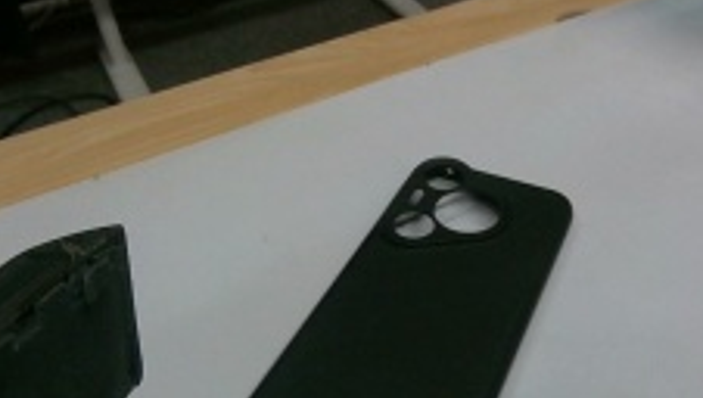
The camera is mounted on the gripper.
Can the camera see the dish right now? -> no
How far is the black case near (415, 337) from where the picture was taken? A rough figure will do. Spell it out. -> twenty-five centimetres
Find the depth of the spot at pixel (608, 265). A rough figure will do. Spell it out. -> twenty-eight centimetres
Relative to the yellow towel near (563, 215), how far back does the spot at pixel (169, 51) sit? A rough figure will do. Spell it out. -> not found
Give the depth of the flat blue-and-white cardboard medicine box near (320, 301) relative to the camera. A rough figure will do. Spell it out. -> not found
